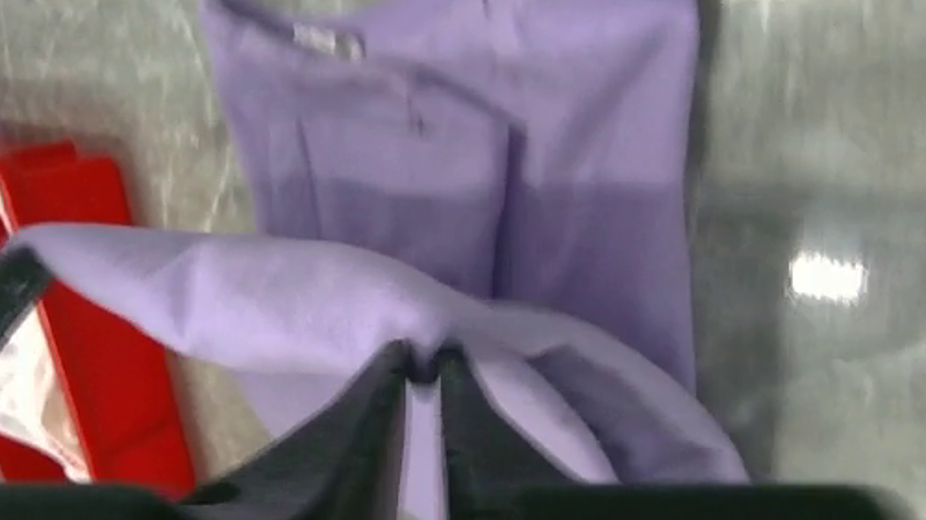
**How much more forward travel do the fingers need to be level with the lavender cloth located at 275,308, in inches? Number only.**
2.1

**State the lateral offset of the lavender cloth located at 275,308 with respect to the gripper tips. [inches] Number only. Use signs: + is right.**
-1.9

